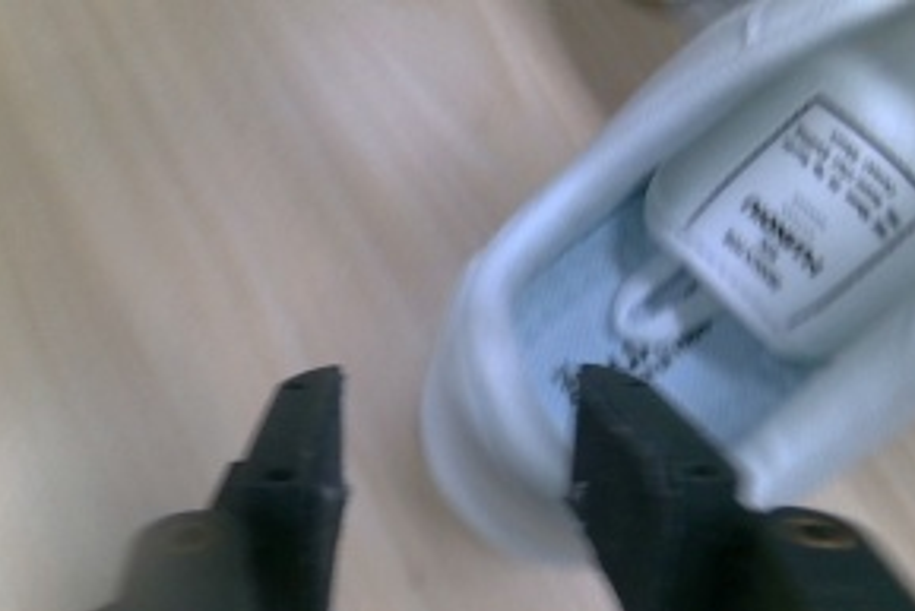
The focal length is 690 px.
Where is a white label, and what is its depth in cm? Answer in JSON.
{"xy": [821, 204], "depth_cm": 15.0}
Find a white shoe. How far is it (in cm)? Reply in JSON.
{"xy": [574, 270], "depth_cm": 17.5}
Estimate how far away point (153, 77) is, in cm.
24.0
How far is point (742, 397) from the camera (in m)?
0.17
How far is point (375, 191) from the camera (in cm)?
23.0
